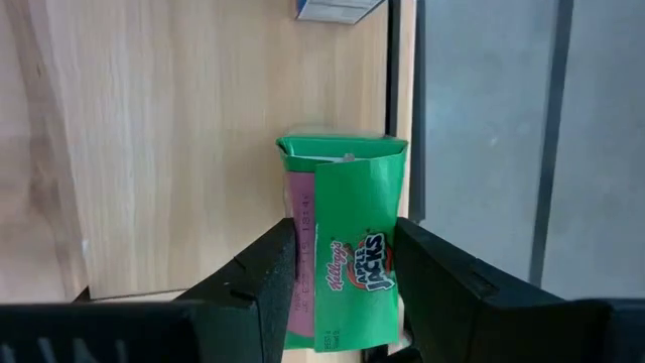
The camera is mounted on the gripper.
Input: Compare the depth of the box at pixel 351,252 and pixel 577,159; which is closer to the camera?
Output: box at pixel 351,252
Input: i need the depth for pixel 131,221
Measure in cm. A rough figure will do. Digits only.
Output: 20
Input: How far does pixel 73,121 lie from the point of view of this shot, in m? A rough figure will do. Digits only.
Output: 0.19
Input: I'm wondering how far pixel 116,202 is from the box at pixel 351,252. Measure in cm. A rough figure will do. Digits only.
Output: 17
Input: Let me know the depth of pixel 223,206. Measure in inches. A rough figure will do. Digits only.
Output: 8
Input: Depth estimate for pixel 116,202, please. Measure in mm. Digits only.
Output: 200
